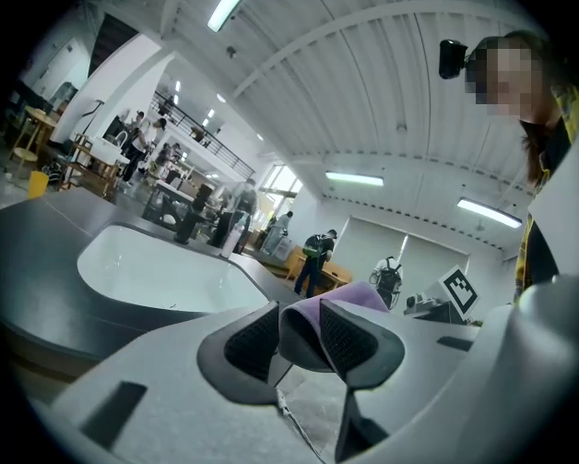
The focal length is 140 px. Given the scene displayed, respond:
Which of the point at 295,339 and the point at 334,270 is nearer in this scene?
the point at 295,339

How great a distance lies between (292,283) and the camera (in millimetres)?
3611

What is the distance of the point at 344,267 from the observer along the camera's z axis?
3.75 meters

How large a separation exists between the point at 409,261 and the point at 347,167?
2764 mm

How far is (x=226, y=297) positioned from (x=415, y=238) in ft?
13.78

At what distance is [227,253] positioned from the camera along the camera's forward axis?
522 mm

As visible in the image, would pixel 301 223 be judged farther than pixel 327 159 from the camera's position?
Yes

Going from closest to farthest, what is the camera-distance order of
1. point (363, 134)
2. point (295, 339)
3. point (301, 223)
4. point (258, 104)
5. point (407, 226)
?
1. point (295, 339)
2. point (363, 134)
3. point (258, 104)
4. point (407, 226)
5. point (301, 223)

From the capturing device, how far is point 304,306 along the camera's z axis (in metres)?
0.15

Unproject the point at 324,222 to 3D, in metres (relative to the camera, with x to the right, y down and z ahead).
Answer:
(1.160, -0.304, 4.466)

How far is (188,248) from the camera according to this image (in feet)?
1.35

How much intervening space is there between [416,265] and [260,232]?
467.1 cm

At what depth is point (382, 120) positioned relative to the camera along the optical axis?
1.33 meters

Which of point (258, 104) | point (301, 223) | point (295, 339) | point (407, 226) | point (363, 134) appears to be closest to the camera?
point (295, 339)

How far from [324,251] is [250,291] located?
245.4 cm

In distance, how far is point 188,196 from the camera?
208.6cm

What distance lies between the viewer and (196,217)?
40.4 cm

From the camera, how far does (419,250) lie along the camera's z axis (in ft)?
8.79

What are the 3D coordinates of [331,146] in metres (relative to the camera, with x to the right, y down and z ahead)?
(0.788, -1.653, 2.364)

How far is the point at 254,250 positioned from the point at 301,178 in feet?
7.95

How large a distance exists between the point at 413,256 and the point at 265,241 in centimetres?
408.7

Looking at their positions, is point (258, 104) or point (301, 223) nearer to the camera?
point (258, 104)

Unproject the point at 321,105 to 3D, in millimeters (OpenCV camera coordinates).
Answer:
(448, -1885, 1623)
